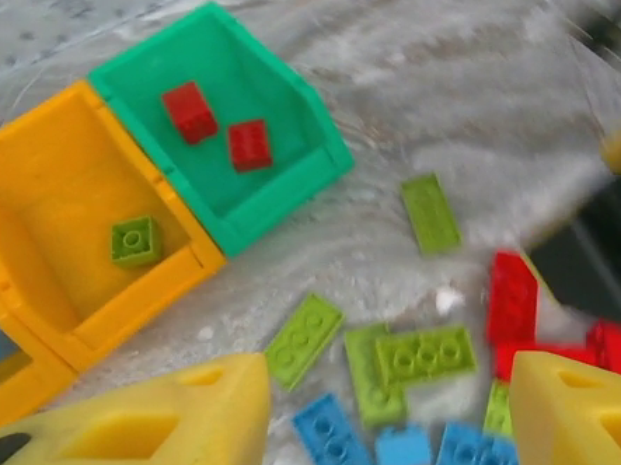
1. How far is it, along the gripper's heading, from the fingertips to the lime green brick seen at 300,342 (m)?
0.230 metres
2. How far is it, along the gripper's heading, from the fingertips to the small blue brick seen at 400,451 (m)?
0.158 metres
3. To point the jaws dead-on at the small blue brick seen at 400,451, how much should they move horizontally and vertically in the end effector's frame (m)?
right 0.008 metres, down 0.221 metres
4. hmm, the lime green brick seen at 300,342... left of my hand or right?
left
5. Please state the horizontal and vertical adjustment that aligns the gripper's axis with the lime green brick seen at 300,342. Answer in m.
left 0.061 metres, down 0.202 metres
